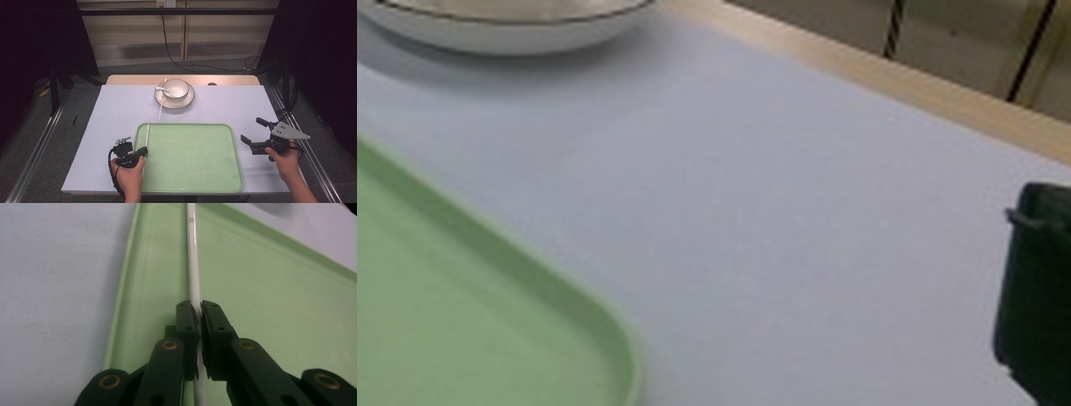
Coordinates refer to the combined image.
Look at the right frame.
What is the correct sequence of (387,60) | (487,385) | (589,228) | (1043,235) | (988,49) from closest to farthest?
(1043,235) < (487,385) < (589,228) < (387,60) < (988,49)

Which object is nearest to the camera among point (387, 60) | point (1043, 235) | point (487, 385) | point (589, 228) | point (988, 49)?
point (1043, 235)

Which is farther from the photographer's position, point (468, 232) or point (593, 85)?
point (593, 85)

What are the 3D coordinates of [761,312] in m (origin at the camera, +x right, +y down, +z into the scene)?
(0.013, 0.034, 0.259)

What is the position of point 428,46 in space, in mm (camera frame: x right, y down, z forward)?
(-142, -78, 375)

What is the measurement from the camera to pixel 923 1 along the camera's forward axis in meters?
1.519

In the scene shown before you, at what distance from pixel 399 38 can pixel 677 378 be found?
0.246m

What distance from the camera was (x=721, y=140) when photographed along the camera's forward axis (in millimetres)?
347

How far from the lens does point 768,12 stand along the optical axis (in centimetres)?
165.7

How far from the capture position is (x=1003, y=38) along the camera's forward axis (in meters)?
1.492

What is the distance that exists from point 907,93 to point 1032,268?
0.400 metres

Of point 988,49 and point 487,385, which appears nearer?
point 487,385

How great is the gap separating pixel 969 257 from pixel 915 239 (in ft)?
0.062

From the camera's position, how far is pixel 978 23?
149.8 centimetres

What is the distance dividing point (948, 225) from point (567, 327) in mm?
163

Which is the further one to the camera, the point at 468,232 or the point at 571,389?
the point at 468,232

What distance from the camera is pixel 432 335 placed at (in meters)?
0.215

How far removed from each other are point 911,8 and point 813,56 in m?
1.112

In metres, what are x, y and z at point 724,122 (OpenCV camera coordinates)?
(0.003, -0.036, 0.360)

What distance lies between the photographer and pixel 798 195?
0.321 m

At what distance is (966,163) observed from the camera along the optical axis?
37.0 centimetres

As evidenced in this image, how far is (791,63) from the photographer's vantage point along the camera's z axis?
16.92 inches

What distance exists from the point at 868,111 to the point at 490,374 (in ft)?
0.798
